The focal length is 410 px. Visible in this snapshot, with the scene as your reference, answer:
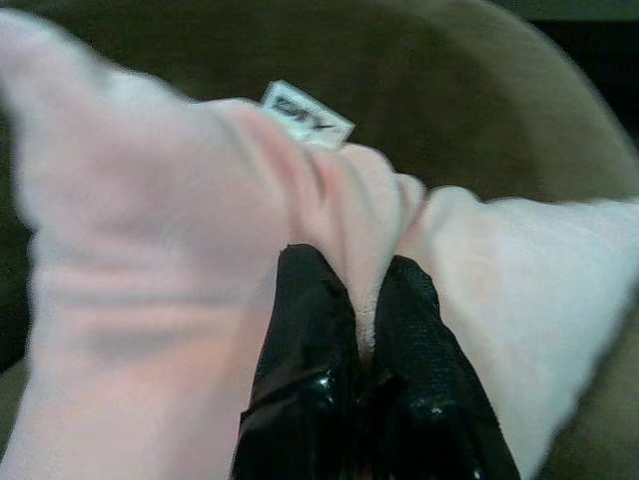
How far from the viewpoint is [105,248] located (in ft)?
0.338

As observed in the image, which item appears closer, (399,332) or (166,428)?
(399,332)

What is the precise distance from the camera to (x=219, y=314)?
0.343ft

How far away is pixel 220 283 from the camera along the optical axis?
0.104 meters

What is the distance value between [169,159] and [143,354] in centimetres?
4.9

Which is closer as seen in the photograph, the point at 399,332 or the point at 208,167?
the point at 399,332

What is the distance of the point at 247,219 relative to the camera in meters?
0.103

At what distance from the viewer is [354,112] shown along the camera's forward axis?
1.259 ft

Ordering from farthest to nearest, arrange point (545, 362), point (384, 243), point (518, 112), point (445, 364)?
point (518, 112) > point (545, 362) > point (384, 243) > point (445, 364)

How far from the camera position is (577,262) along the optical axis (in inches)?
5.28

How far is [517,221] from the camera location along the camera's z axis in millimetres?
141

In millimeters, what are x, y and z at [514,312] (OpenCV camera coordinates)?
(58, 23, 120)

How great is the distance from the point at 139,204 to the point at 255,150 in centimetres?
3.2

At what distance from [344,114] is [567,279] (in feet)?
0.968

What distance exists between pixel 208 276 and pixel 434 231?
6.7 cm

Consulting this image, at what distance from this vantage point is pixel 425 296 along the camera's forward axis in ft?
0.236

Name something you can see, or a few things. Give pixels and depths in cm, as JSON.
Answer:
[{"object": "small white label", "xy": [307, 113], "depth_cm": 40.0}]

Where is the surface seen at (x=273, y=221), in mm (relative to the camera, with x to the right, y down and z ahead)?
(-12, -4, 104)
